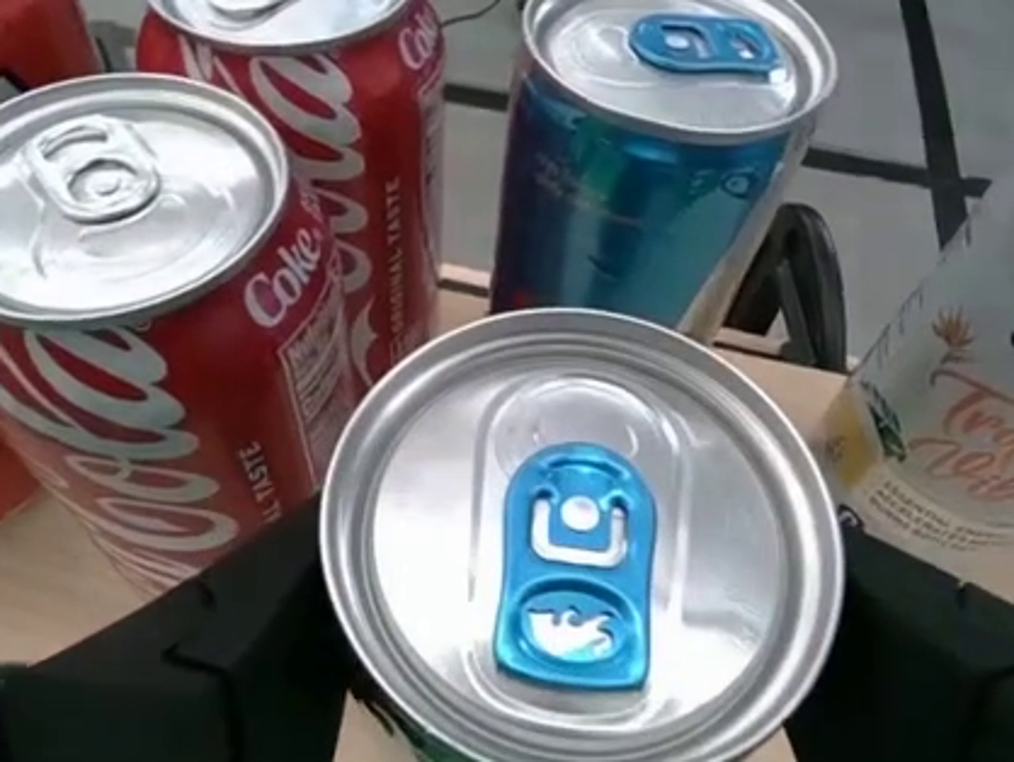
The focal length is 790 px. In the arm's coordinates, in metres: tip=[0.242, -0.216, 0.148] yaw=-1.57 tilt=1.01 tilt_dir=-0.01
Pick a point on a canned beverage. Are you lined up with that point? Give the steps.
Canned beverage: at (580, 547)
Where the gripper would land, going straight down: (557, 514)
Gap right in the image ≈ -0.001 m
Gap up in the image ≈ -0.017 m
Image right, in the arm's axes = (cos(yaw), sin(yaw)) = (cos(-1.57), sin(-1.57)) = (0.001, -1.000)
Image up, in the arm's axes = (-sin(yaw), cos(yaw)) = (1.000, 0.001)
Move = gap right × image right + gap up × image up = -0.001 × (0.001, -1.000) + (-0.017) × (1.000, 0.001) = (-0.017, 0.001) m
Goal = tip + move = (0.242, -0.216) + (-0.017, 0.001) = (0.225, -0.215) m
Distance to move = √((-0.017)² + 0.001²) = 0.017 m
Lined up (within 0.02 m)? 0.017 < 0.02, so yes
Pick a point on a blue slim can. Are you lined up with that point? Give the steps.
Blue slim can: at (668, 139)
Where the gripper would land, going straight down: (557, 514)
Gap right in the image ≈ 0.017 m
Gap up in the image ≈ 0.049 m
Image right, in the arm's axes = (cos(yaw), sin(yaw)) = (cos(-1.57), sin(-1.57)) = (0.001, -1.000)
Image up, in the arm's axes = (-sin(yaw), cos(yaw)) = (1.000, 0.001)
Move = gap right × image right + gap up × image up = 0.017 × (0.001, -1.000) + 0.049 × (1.000, 0.001) = (0.049, -0.017) m
Goal = tip + move = (0.242, -0.216) + (0.049, -0.017) = (0.291, -0.233) m
Distance to move = √(0.049² + (-0.017)²) = 0.052 m
Lined up (within 0.02 m)? 0.052 ≥ 0.02, so no
